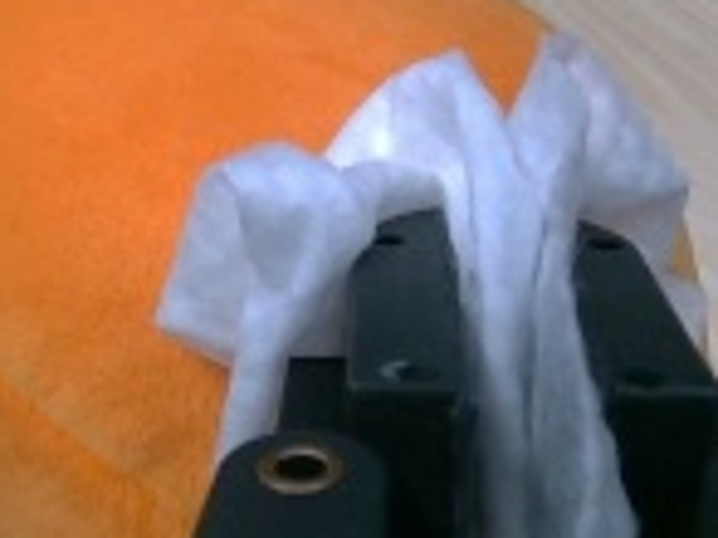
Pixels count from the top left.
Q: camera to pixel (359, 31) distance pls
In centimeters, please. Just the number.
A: 12.8
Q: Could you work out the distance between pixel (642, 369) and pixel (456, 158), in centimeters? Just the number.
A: 3.7
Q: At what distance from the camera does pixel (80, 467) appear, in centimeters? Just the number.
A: 10.1
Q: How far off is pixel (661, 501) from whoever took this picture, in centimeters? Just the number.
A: 7.7
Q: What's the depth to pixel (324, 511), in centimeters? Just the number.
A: 6.6
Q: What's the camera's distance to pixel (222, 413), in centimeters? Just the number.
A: 10.0
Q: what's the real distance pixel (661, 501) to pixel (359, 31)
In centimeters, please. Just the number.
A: 7.2
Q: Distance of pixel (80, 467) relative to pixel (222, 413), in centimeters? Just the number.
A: 1.4
